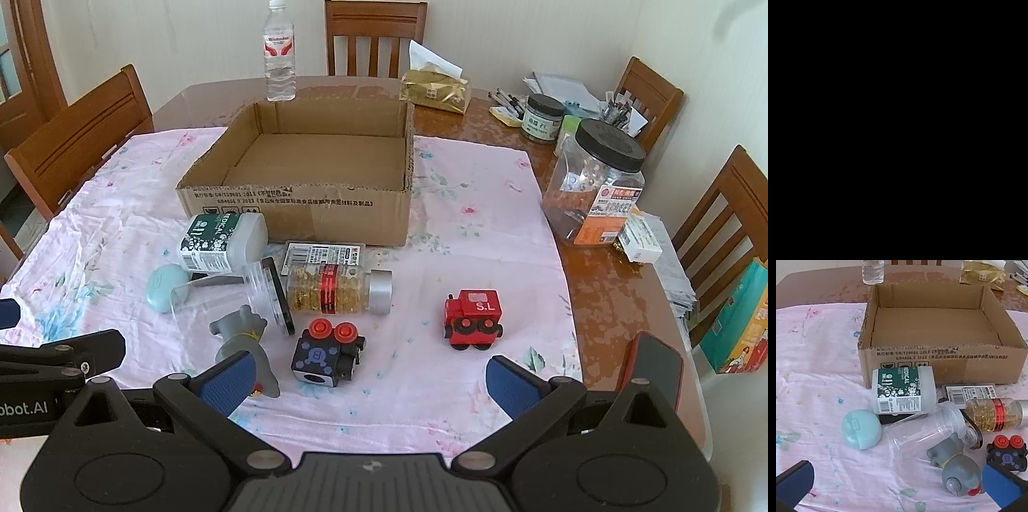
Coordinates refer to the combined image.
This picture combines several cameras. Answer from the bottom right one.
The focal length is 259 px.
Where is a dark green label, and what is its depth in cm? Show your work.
Location: (901, 389)
Edges: (898, 368), (899, 412)
Size in the image = sqrt((899 - 898)^2 + (412 - 368)^2) = 44 px
Actual size ≈ 6.1 cm
Depth = focal length * actual size / size in the image = 259 * 6.1 / 44 = 35.9 cm
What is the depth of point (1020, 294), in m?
0.657
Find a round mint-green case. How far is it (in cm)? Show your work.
Location: (862, 429)
Edges: (841, 429), (881, 429)
Size in the image = 881 - 841 = 40 px
Actual size ≈ 5.2 cm
Depth = focal length * actual size / size in the image = 259 * 5.2 / 40 = 33.7 cm
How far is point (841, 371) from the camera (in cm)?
42.5
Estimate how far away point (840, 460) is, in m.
0.319
